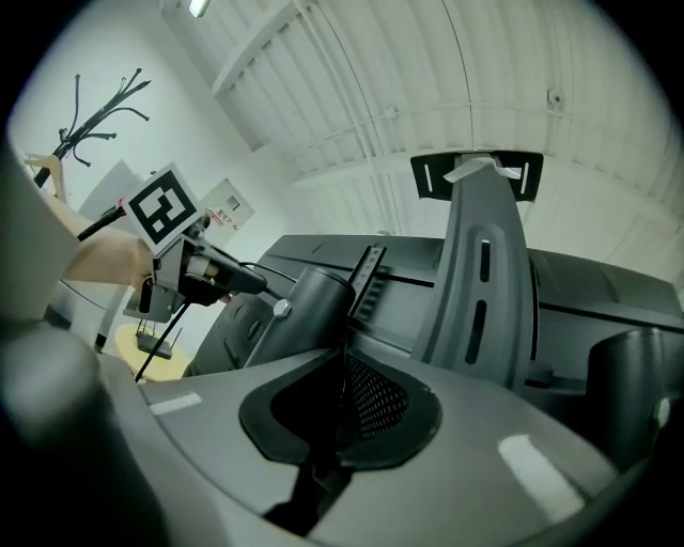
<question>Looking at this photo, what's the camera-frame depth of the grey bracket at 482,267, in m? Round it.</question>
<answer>Maybe 0.11 m.</answer>
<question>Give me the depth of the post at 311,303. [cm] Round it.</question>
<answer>The depth is 11 cm.</answer>
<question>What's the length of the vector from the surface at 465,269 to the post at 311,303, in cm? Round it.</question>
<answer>It comes to 12 cm.</answer>
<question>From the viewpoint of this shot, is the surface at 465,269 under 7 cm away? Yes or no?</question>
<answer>no</answer>
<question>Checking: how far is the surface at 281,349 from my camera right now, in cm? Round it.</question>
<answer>It's about 9 cm away.</answer>
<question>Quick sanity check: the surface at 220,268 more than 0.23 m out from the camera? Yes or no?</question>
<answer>no</answer>
